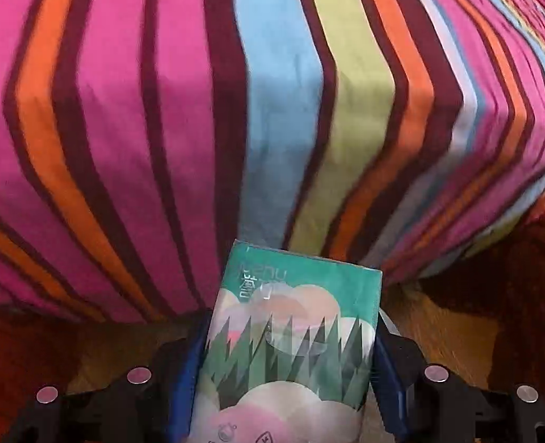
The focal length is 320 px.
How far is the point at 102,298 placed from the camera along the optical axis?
0.804 feet

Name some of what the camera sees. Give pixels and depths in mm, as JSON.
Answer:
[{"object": "bed", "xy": [182, 105], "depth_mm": 119}, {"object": "tissue pack", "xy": [287, 363], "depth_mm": 80}]

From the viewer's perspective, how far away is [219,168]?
0.490 feet

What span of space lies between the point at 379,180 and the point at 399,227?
7.8 centimetres

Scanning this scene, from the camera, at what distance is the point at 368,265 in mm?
306

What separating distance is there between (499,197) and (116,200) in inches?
11.47

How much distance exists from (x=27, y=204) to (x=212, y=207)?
0.10 m

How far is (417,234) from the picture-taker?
270mm

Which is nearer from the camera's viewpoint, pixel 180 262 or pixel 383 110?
pixel 383 110

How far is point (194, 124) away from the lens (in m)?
0.13

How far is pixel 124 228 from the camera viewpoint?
171 mm

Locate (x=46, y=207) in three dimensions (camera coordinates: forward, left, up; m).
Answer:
(0.137, 0.116, 0.009)

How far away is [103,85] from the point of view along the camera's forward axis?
0.10 meters

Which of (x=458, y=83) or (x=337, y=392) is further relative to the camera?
(x=458, y=83)

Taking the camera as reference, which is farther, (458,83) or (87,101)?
(458,83)

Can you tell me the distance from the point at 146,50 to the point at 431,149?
0.504 ft

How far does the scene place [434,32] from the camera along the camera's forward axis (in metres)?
0.14

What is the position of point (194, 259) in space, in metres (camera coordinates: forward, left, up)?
(0.221, 0.055, -0.026)
